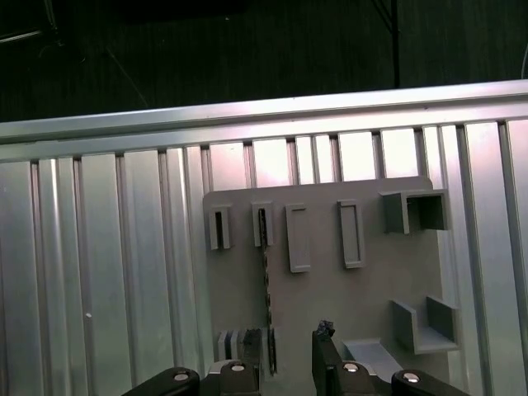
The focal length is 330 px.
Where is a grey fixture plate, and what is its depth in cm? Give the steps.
Position in the image: (398, 270)
Edges: (210, 297), (440, 278)
Apparent size = √((440 - 210)² + (297 - 278)²) = 231 px
True size ≈ 20.6 cm
Depth = focal length × true size / apparent size = 330 × 20.6 / 231 = 29.4 cm
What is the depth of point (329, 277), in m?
0.290
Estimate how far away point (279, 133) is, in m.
0.301
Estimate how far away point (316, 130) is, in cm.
30.1
